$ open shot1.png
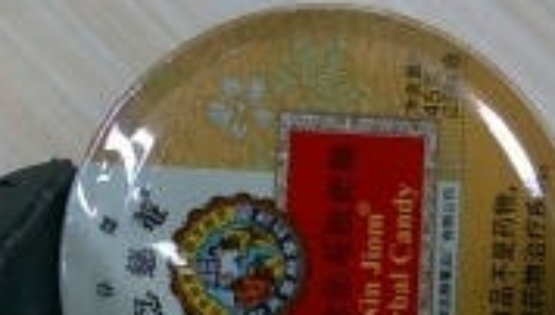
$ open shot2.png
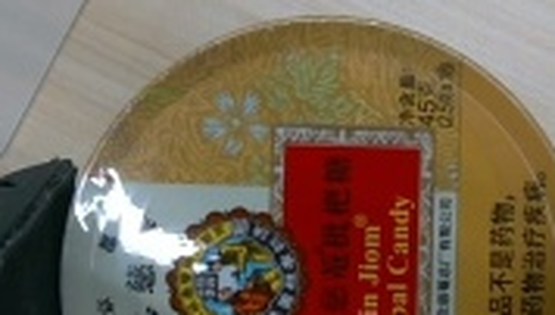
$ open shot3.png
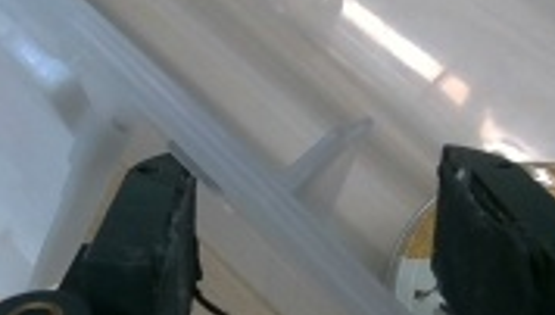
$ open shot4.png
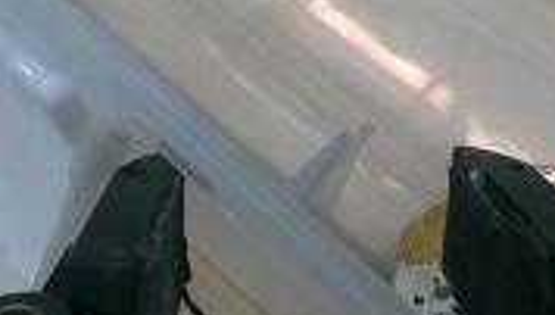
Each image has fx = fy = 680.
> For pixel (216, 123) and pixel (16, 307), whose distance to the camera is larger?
Pixel (216, 123).
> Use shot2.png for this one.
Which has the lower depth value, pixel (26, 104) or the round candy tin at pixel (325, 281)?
The round candy tin at pixel (325, 281).
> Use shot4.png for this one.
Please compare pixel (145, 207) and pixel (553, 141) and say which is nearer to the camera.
Pixel (145, 207).
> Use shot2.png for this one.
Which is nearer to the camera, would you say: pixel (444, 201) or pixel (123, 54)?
Pixel (444, 201).
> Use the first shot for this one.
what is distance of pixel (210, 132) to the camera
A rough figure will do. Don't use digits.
Eight centimetres.
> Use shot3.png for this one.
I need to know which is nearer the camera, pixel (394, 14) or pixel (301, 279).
Pixel (301, 279).
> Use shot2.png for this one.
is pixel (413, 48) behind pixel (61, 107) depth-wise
No.
